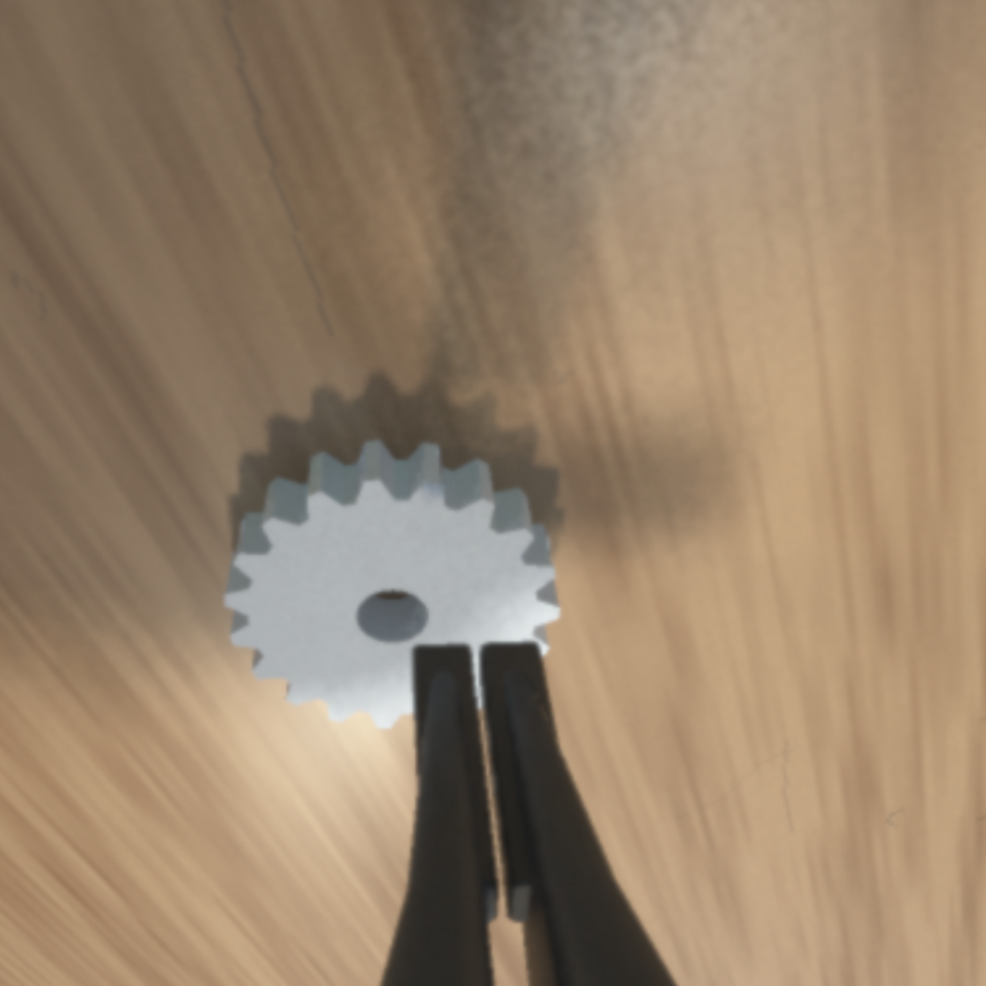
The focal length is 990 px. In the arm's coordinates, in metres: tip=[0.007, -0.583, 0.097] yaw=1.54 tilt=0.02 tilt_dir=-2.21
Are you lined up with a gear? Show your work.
Gear: pixel (377, 548)
Where the gripper would land: (467, 578)
Gap right in the image ~ -0.013 m
Gap up in the image ~ 0.007 m
Image right, in the arm's axes = (cos(yaw), sin(yaw)) = (cos(1.54), sin(1.54)) = (0.031, 1.000)
Image up, in the arm's axes = (-sin(yaw), cos(yaw)) = (-1.000, 0.031)
Move = gap right * image right + gap up * image up = -0.013 * (0.031, 1.000) + 0.007 * (-1.000, 0.031) = (-0.007, -0.013) m
Target = tip + move = (0.007, -0.583) + (-0.007, -0.013) = (0.000, -0.596) m
Length of the move = sqrt((-0.007)**2 + (-0.013)**2) = 0.015 m
Lined up (within 0.02 m)? 0.015 < 0.02, so yes
